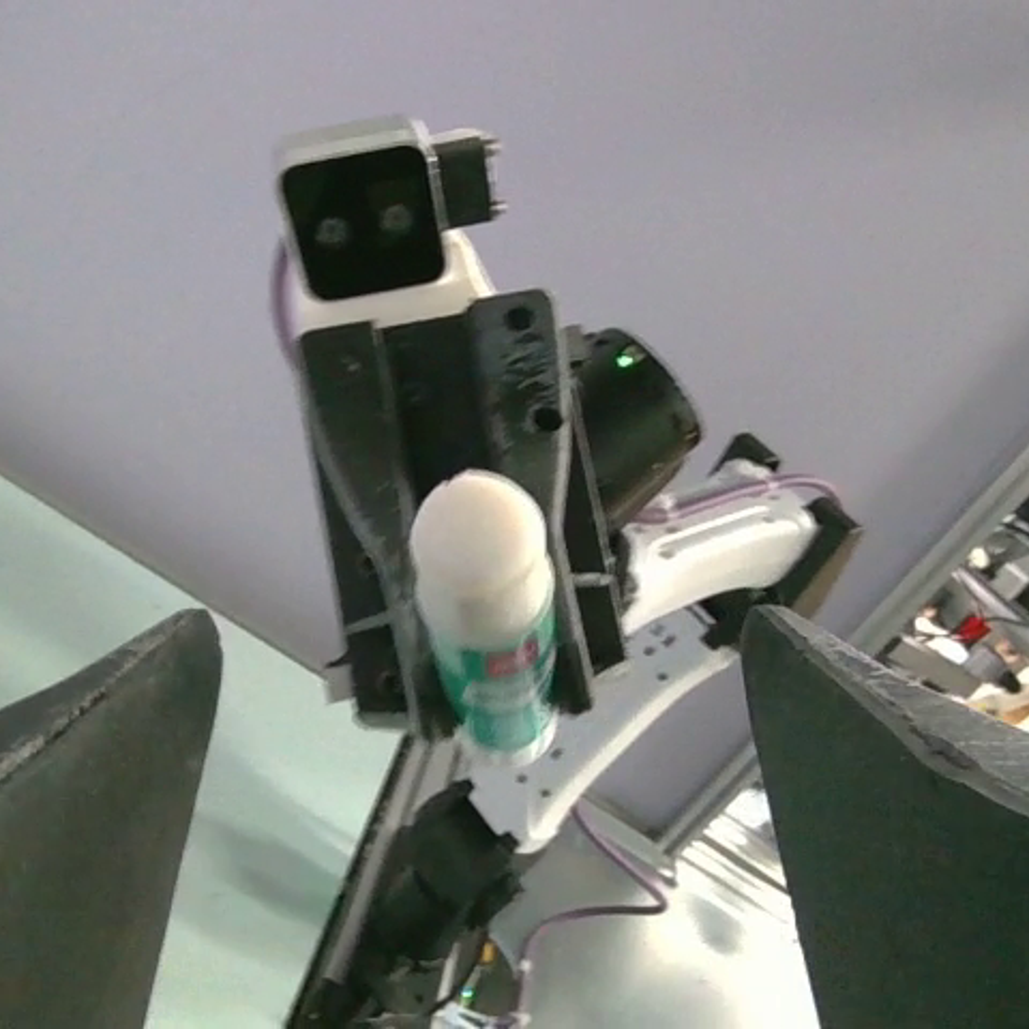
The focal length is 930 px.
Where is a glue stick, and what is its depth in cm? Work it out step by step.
Pixel: (479, 524)
Edges: (425, 625), (551, 611)
Apparent size = √((551 − 425)² + (625 − 611)²) = 127 px
Physical size ≈ 1.8 cm
Distance = focal length × physical size / apparent size = 930 × 1.8 / 127 = 13.2 cm
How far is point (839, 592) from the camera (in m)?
0.880
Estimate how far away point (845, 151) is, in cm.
75.1
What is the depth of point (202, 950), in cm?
59.7
